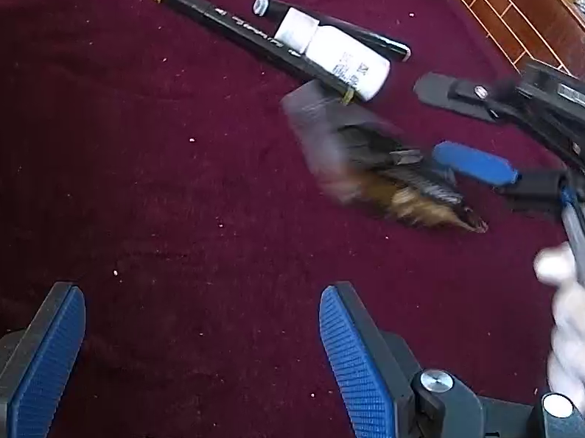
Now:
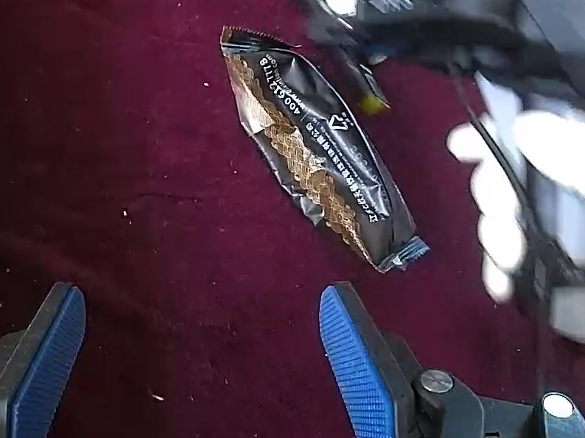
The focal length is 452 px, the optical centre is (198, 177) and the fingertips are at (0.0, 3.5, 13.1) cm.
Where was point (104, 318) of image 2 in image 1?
[93, 368]
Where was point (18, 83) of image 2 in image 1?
[11, 152]
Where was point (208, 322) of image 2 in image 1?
[192, 370]
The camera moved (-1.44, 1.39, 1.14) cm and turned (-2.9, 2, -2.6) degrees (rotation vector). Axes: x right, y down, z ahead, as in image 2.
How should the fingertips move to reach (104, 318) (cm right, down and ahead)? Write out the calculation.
Match in image 1: (93, 368)
Lens distortion: too large to triangulate
Depth by eye ~ 14.1 cm
Right of the camera ~ -3.1 cm
Down from the camera ~ 4.6 cm
Offset = (right, down, depth) - fingertips = (-3.1, 4.6, 14.1) - (0.0, 3.5, 13.1) = (-3.1, 1.1, 1.0) cm
Would the fingertips close on that exact spot? maybe
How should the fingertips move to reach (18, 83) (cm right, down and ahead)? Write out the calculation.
Match in image 1: (11, 152)
Lens distortion: too large to triangulate
Depth by eye ~ 17.3 cm
Right of the camera ~ -7.4 cm
Down from the camera ~ -3.9 cm
Offset = (right, down, depth) - fingertips = (-7.4, -3.9, 17.3) - (0.0, 3.5, 13.1) = (-7.4, -7.4, 4.2) cm
Would the fingertips close on that exact spot? no
